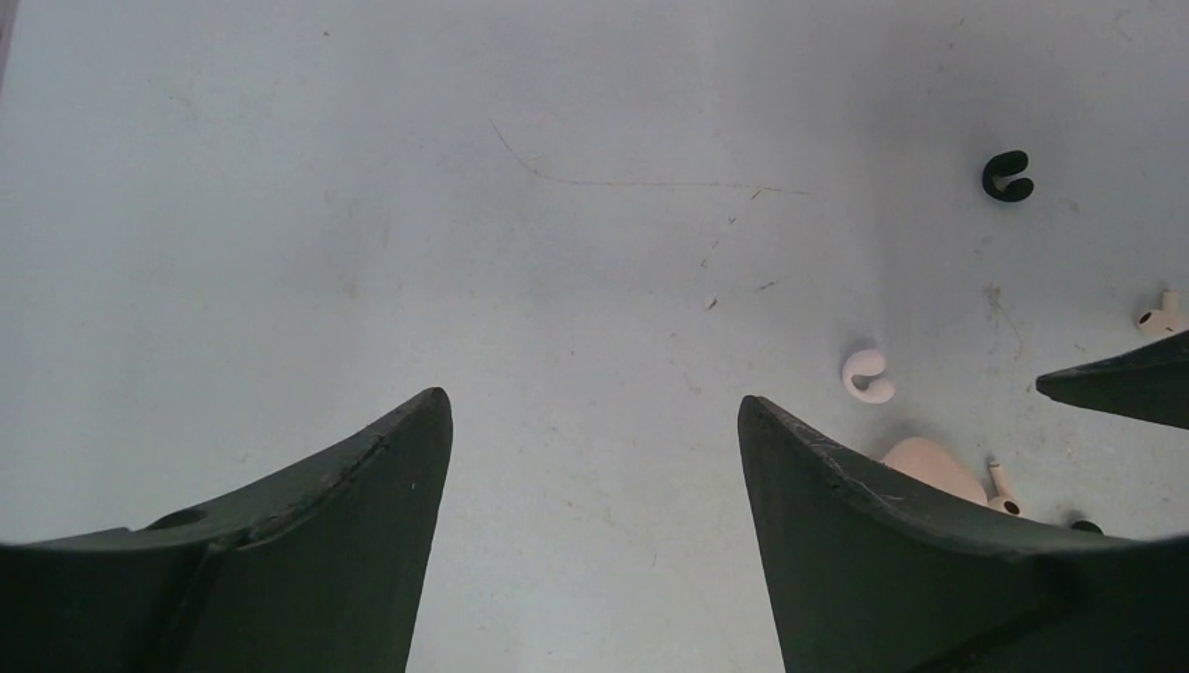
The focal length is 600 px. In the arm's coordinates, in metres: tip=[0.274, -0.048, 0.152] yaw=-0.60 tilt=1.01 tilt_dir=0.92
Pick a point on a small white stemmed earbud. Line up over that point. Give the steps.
Small white stemmed earbud: pixel (1158, 316)
Where the gripper would land: (568, 410)
Offset right in the image ≈ 0.318 m
Offset up in the image ≈ 0.049 m
Image right, in the arm's axes = (cos(yaw), sin(yaw)) = (cos(-0.60), sin(-0.60)) = (0.825, -0.565)
Image up, in the arm's axes = (-sin(yaw), cos(yaw)) = (0.565, 0.825)
Move = offset right * image right + offset up * image up = 0.318 * (0.825, -0.565) + 0.049 * (0.565, 0.825) = (0.290, -0.139) m
New position = tip + move = (0.274, -0.048) + (0.290, -0.139) = (0.564, -0.187) m
Distance to move = sqrt(0.290^2 + (-0.139)^2) = 0.322 m
Lined up already (within 0.02 m)? 0.322 >= 0.02, so no
